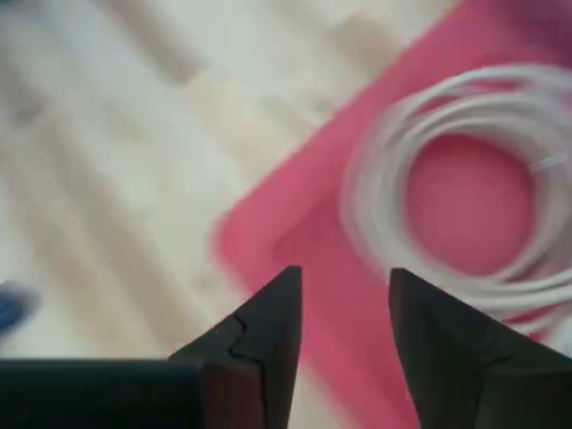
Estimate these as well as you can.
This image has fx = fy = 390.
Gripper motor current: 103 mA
Operator: How far back from the lens is the pink bin at (322, 257) (inches)?
Robot: 10.5
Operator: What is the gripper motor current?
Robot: The gripper motor current is 103 mA.
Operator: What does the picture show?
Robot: A blurry view past two dark gripper fingers of a coiled white cable or tube on a pinkish-red tray-like object, on a wooden surface.
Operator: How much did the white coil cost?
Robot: Can't tell from the photo.
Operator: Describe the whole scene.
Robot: A pinkish-red object like a tray or bin lies on a light wooden surface with darker strips, and a coil of white cable or tubing rests on it. Two dark gripper fingers reach in from the bottom edge, and a small dark blue blurry shape is at the left. The image is out of focus beyond the gripper.
Operator: quick q: pixel (44, 315) under 7 inches from the cam? (yes/no)
Robot: No.
